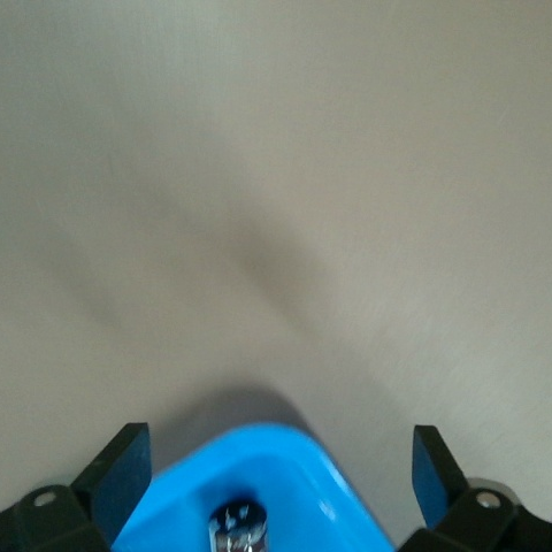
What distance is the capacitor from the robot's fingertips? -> Roughly 8.3 cm.
